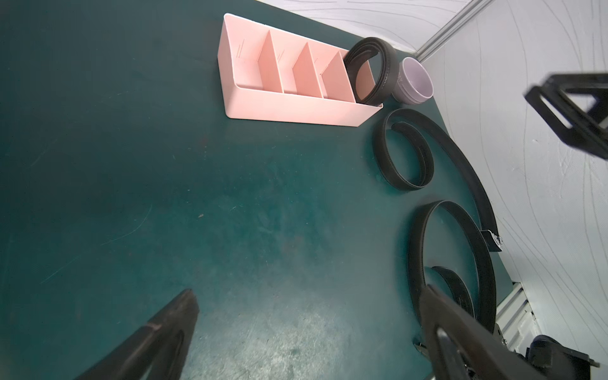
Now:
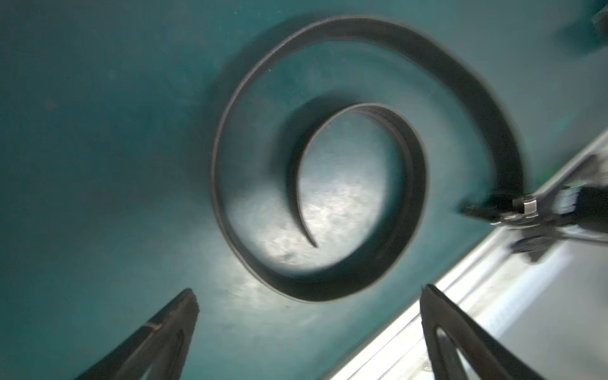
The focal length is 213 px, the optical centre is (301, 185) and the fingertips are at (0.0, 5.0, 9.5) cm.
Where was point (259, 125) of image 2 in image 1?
[296, 252]
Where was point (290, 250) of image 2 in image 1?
[297, 346]
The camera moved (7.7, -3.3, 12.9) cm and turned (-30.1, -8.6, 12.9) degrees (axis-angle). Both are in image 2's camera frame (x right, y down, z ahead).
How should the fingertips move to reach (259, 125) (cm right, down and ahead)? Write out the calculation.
Same point in image 1: (296, 252)
Lens distortion: small
With the camera's turn undone = (296, 252) rotated by (30.1, 8.6, -12.9) degrees = (331, 134)
Parallax in x = 331 - 259 = 72 px
Pixels from centre = 331 - 301 = 30 px
Depth = (focal length · move right - pixels from centre · move ahead) / parallax = (213 · 7.7 - 30 · 12.9) / 72 = (1640.1 - 387) / 72 = 1253.1 / 72 = 17.4 cm
Right of the camera ≈ -3.5 cm
Down from the camera ≈ -4.6 cm
From the fingertips = (right, down, depth) - fingertips = (-3.5, -4.6, 17.4) - (0.0, 5.0, 9.5) = (-3.5, -9.6, 7.9) cm
Is that point where the fingertips would close? no
